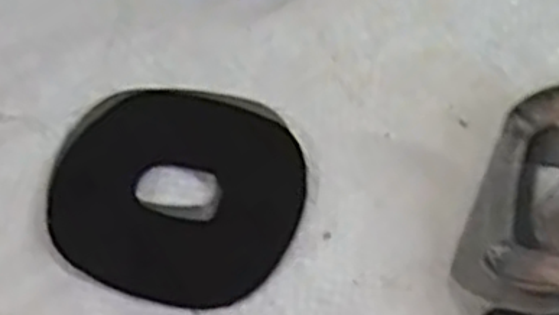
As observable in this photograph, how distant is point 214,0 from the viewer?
1.205ft

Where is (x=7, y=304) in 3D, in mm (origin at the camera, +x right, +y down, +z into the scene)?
(-86, 46, 300)

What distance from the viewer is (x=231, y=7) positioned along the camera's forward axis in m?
0.366

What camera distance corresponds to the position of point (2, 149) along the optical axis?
0.333m

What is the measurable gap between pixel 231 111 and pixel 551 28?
0.417ft

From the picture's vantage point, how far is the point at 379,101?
1.126ft

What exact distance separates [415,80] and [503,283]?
98 millimetres

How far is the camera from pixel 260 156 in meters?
0.328

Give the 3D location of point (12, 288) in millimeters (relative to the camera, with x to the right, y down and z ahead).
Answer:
(-85, 42, 302)

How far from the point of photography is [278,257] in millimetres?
308

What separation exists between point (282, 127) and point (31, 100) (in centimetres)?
9.1

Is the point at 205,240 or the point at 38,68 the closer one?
the point at 205,240

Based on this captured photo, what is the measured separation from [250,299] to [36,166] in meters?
0.090

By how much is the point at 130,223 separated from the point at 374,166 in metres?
0.086

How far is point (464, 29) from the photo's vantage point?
35.7 cm

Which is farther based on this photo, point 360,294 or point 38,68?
point 38,68

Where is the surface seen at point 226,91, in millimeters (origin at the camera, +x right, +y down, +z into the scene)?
(-19, -24, 343)

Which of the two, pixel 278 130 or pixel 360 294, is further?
pixel 278 130

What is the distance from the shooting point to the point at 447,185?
1.063 ft

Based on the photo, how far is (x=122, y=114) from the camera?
340 mm

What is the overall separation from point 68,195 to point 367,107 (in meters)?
0.110
